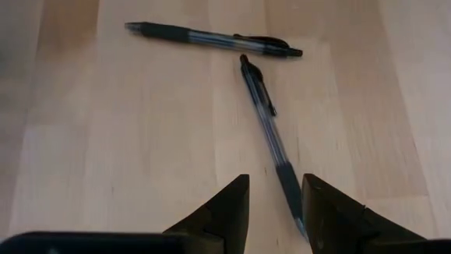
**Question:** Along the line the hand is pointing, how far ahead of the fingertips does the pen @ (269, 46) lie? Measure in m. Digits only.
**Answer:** 0.112

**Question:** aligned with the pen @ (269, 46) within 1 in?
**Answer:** no

